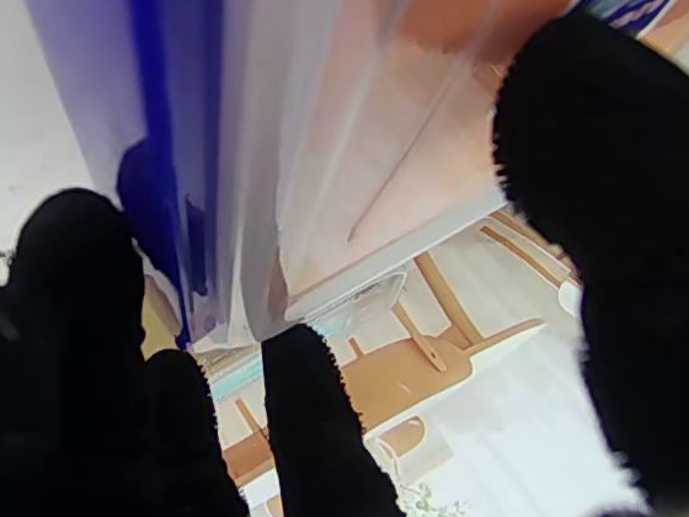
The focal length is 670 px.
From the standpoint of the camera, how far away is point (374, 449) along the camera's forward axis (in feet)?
1.90

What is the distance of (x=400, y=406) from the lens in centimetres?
60.1

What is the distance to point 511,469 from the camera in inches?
23.40

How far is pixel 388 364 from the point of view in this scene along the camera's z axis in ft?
2.03

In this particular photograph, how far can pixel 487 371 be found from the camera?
636 millimetres

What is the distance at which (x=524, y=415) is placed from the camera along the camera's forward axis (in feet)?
2.04

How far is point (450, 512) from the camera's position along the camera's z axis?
1.862ft

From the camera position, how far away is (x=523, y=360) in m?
0.65
